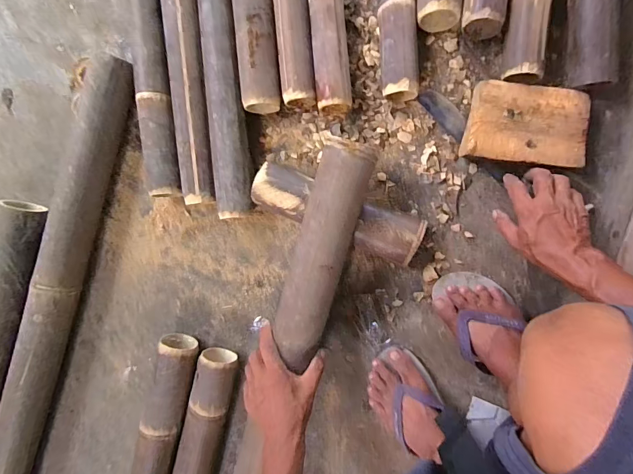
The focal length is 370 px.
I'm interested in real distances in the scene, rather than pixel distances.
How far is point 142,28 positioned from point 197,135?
195mm

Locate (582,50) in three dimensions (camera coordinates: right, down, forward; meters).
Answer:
(0.377, -0.265, 0.493)

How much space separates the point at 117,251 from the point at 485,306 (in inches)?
26.03

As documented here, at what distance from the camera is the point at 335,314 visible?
25.11 inches

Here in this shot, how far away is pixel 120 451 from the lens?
730 millimetres

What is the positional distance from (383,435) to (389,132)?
0.51 meters

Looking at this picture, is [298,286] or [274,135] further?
[274,135]

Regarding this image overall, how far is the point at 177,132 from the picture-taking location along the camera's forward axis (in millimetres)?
618

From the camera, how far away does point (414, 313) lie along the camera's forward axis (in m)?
0.61

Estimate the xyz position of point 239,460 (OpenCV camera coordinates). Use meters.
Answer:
(-0.123, 0.362, 0.608)

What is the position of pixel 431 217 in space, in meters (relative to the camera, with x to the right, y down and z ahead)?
(0.191, -0.032, 0.593)

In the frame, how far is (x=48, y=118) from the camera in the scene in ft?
2.37

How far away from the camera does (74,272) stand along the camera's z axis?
0.68 metres

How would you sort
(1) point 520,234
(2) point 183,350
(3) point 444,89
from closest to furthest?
(1) point 520,234 < (3) point 444,89 < (2) point 183,350

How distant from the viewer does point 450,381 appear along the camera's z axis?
0.60 metres

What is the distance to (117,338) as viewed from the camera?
0.72 metres

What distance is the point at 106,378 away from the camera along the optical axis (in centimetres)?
73.1

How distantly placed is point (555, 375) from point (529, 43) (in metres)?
0.49

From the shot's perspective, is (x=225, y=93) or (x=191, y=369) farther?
(x=191, y=369)

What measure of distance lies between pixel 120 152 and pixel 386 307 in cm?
55.0

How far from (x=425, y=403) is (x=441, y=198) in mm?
320

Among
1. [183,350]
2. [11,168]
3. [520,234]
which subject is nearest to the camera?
[520,234]
